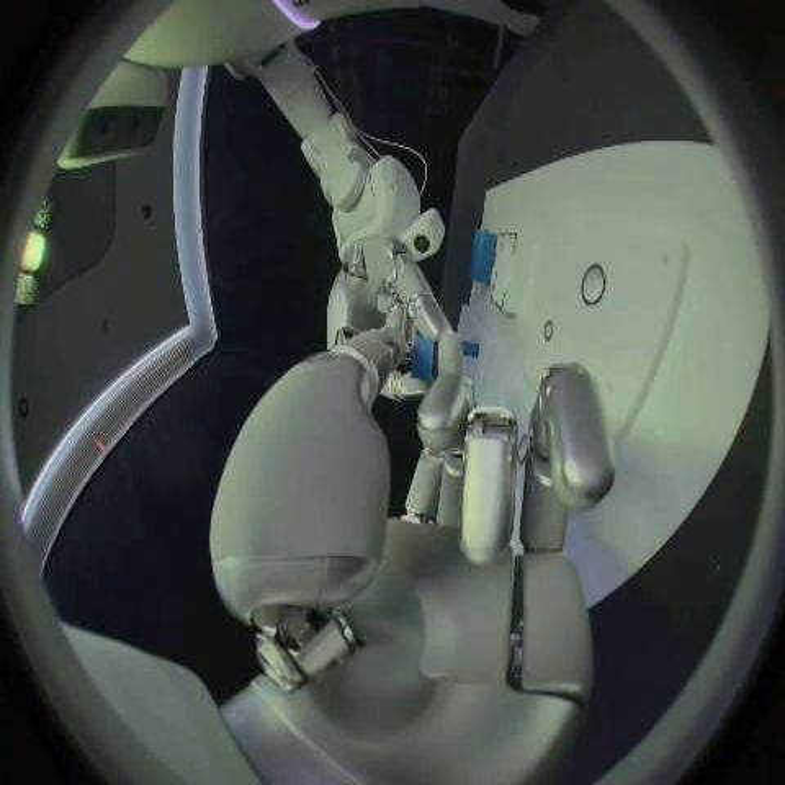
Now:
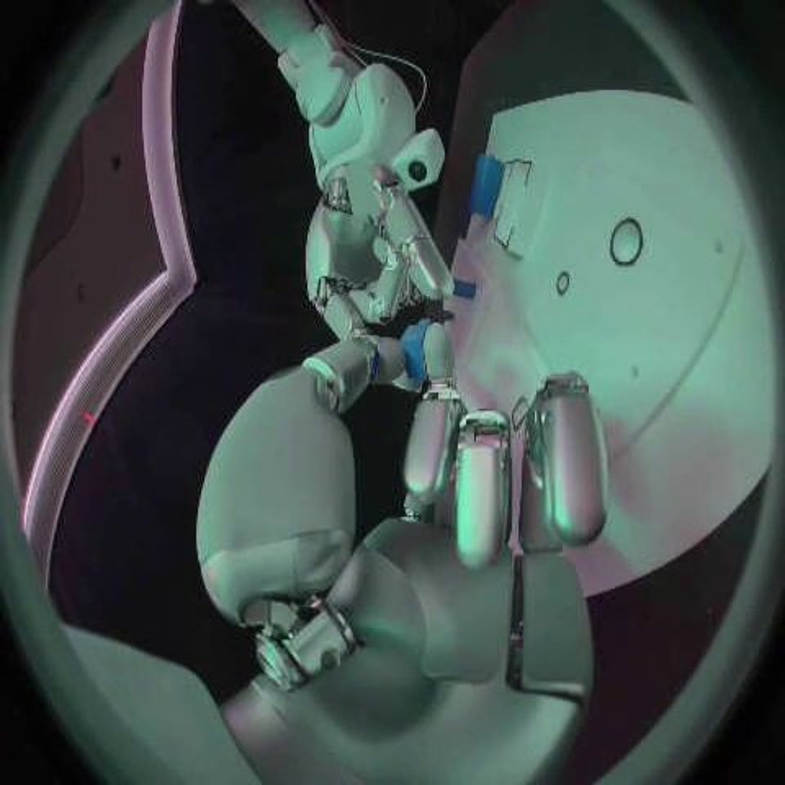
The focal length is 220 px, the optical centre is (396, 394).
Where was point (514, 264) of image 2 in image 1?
[509, 322]
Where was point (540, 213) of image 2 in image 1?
[527, 274]
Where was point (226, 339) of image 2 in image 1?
[242, 397]
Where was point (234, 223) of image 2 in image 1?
[255, 288]
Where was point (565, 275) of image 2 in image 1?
[549, 323]
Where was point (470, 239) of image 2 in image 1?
[472, 304]
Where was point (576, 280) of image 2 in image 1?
[558, 326]
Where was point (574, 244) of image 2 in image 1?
[554, 295]
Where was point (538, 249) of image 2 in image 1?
[528, 305]
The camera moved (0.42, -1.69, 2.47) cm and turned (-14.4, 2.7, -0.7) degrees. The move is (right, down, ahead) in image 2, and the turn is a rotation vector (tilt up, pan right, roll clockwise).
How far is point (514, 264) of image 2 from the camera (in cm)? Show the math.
In image 1: (509, 322)
Lens distortion: too large to triangulate
Estimated depth ≈ 18.2 cm
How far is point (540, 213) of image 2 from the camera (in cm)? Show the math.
In image 1: (527, 274)
Lens distortion: too large to triangulate
Estimated depth ≈ 13.7 cm
